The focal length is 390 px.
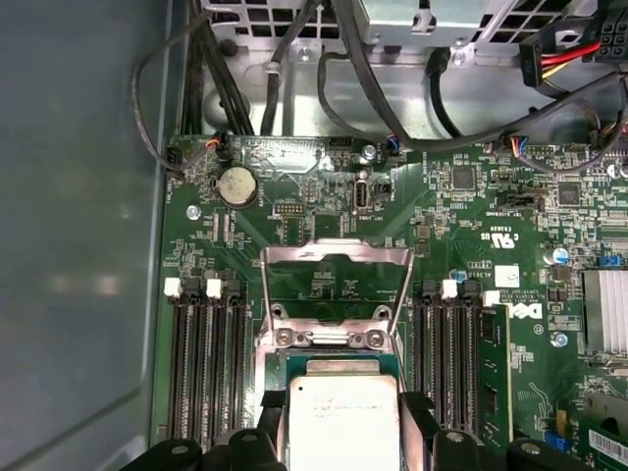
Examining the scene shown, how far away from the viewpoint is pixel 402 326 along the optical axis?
0.203 metres

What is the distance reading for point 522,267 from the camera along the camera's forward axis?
8.14 inches

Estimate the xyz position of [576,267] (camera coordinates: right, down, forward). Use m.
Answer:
(0.142, 0.014, 0.207)

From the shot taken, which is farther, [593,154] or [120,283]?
[593,154]

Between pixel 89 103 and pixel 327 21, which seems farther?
pixel 327 21

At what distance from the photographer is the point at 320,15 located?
205mm

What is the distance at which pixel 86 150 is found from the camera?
0.469ft

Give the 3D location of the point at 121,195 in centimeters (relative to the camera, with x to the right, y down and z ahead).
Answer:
(-8.4, -2.0, 17.1)

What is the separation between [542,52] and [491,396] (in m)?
0.163

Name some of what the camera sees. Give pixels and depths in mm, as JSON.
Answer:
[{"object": "cpu cover", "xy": [304, 253], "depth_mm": 157}]

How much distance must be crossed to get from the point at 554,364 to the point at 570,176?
0.102 m

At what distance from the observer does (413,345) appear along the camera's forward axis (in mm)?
200

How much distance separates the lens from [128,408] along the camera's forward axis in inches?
6.97

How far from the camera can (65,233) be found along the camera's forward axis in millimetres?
132

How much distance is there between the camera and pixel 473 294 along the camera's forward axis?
0.625 ft

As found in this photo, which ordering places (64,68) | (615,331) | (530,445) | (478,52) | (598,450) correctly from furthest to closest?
(478,52), (615,331), (598,450), (64,68), (530,445)

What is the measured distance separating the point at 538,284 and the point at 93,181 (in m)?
0.217

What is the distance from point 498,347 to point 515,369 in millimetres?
36
